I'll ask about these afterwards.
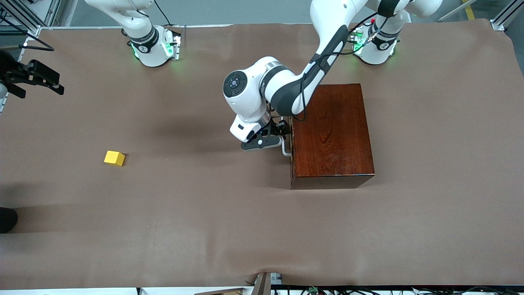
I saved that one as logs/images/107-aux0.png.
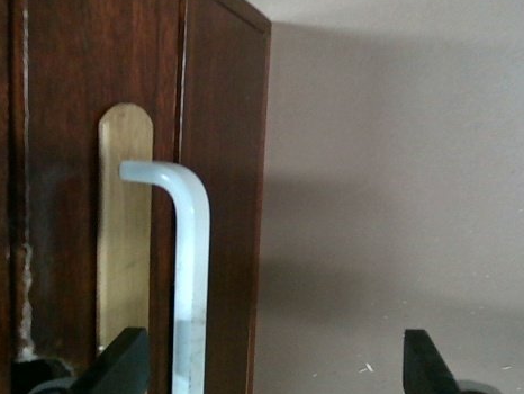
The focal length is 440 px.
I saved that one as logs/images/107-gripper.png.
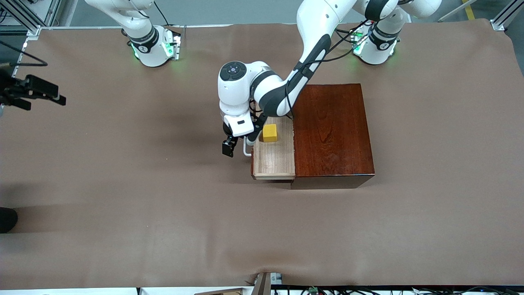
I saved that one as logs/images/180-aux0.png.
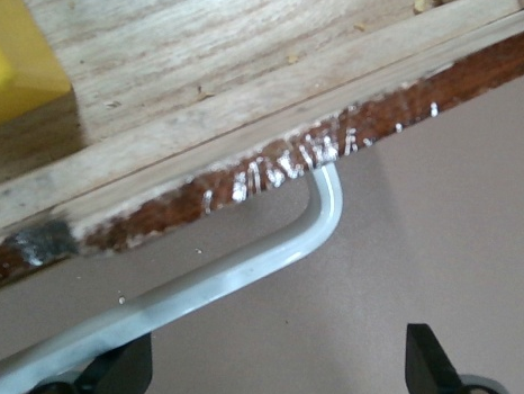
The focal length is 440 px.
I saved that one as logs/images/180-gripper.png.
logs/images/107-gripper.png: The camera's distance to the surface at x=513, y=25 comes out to 24 cm.
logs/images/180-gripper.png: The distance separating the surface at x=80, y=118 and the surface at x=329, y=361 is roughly 23 cm.
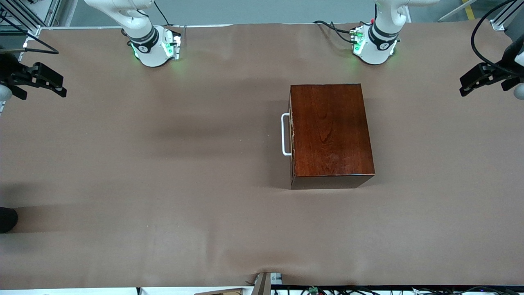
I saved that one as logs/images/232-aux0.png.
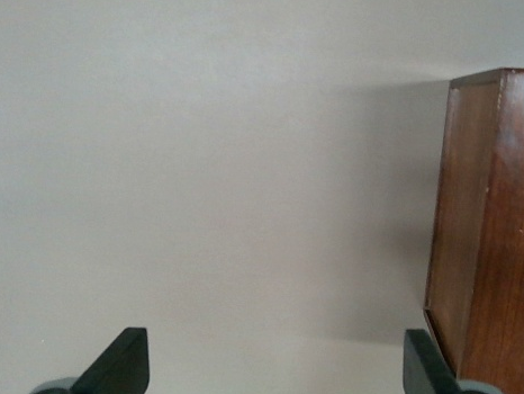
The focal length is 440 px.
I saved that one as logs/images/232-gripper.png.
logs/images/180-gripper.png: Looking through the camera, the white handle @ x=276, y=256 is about 14 cm away.
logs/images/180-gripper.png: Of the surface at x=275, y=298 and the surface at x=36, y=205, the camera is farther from the surface at x=275, y=298.
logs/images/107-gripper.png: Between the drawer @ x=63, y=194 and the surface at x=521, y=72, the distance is 25 cm.
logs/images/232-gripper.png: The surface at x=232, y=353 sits 73 cm from the camera.
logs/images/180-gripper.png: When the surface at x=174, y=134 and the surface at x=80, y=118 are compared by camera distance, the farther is the surface at x=80, y=118.
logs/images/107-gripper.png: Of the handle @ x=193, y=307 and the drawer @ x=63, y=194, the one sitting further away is the handle.
